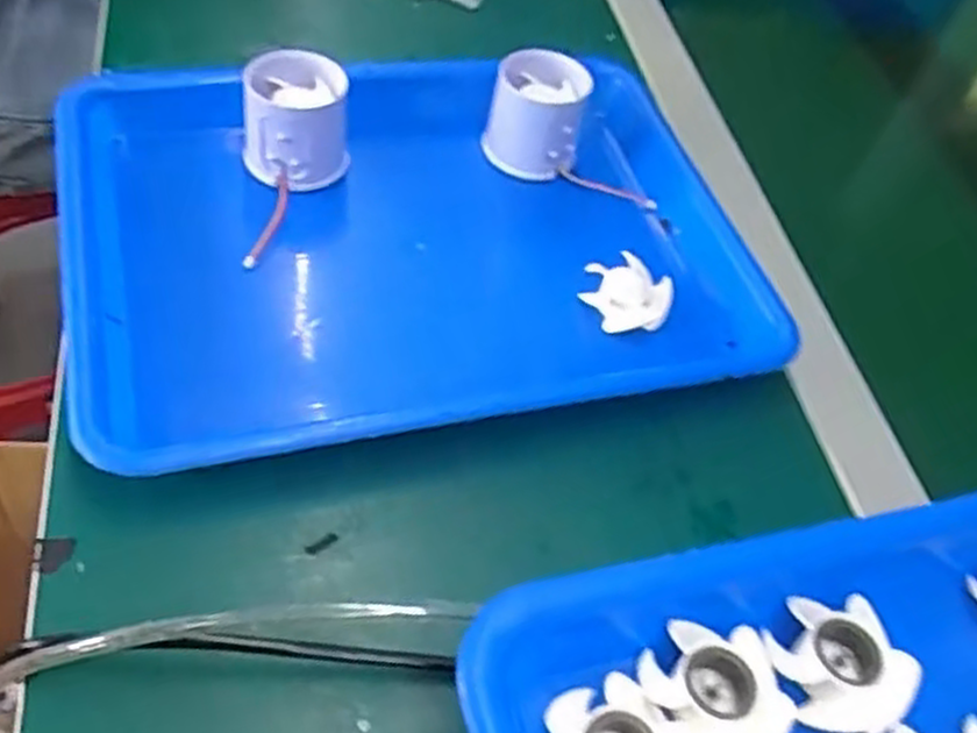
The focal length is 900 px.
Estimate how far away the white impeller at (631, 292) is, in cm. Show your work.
Opposite edges: (577, 294), (674, 294)
Actual size ≈ 5.1 cm
Apparent size = 674 − 577 = 97 px
Depth = focal length × actual size ÷ apparent size = 900 × 5.1 ÷ 97 = 47.3 cm
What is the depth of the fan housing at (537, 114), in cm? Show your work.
Opposite edges: (554, 51), (520, 179)
Actual size ≈ 7.6 cm
Apparent size = √((554 − 520)² + (179 − 51)²) = 132 px
Depth = focal length × actual size ÷ apparent size = 900 × 7.6 ÷ 132 = 51.8 cm
